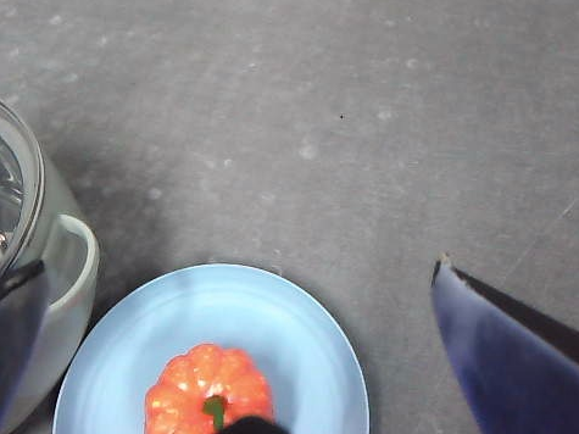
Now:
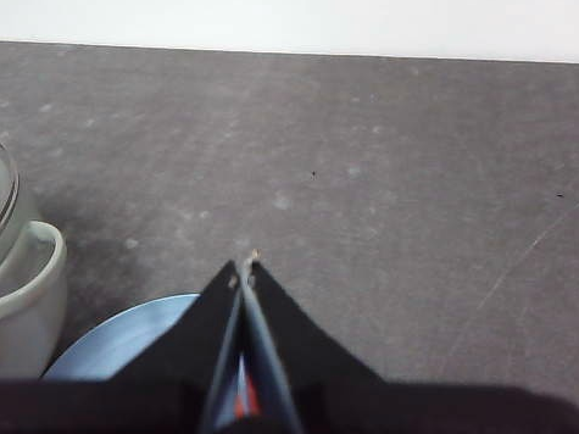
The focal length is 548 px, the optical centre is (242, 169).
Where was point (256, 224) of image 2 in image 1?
[281, 177]
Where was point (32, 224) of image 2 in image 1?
[62, 217]
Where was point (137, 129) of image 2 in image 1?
[154, 53]
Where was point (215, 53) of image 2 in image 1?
out of view
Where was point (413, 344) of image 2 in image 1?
[434, 319]
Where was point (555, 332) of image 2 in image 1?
[573, 312]
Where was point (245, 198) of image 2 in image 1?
[270, 144]
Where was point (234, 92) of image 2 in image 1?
[258, 6]
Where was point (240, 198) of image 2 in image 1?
[265, 144]
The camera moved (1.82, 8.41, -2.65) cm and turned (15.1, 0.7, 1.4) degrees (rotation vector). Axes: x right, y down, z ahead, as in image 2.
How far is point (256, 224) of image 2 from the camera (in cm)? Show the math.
Match in image 1: (281, 177)
Lens distortion: small
Without the rotation = (281, 177) rotated by (-15.1, -0.7, -1.4) degrees = (278, 324)
Parallax in y = 324 - 224 = 100 px
Pixels from centre = 324 - 169 = 155 px
Depth = (focal length * move down - pixels from centre * move ahead) / parallax = (548 * 8.41 - 155 * (-2.65)) / 100 = (4608.68 - (-410.75)) / 100 = 5019.43 / 100 = 50.2 cm
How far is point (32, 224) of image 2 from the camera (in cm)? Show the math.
Match in image 1: (62, 217)
Lens distortion: small
Without the rotation = (62, 217) rotated by (-15.1, -0.7, -1.4) degrees = (46, 375)
Parallax in y = 375 - 224 = 151 px
Pixels from centre = 375 - 169 = 206 px
Depth = (focal length * move down - pixels from centre * move ahead) / parallax = (548 * 8.41 - 206 * (-2.65)) / 151 = (4608.68 - (-545.9)) / 151 = 5154.58 / 151 = 34.1 cm
